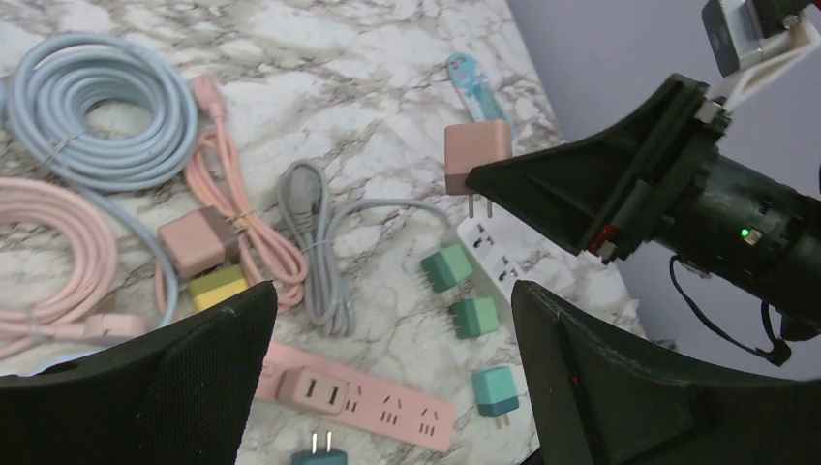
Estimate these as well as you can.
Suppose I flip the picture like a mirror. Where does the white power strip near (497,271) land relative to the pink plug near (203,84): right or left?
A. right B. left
B. left
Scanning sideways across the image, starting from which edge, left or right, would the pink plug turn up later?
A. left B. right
B. right
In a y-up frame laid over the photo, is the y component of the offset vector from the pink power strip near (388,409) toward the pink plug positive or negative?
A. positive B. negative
A. positive
